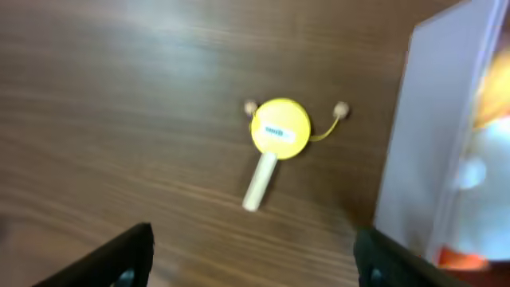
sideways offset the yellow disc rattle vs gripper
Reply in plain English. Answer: Maybe 0.9in to the right.
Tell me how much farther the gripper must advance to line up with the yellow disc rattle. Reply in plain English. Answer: Roughly 5.3in ahead of the tips.
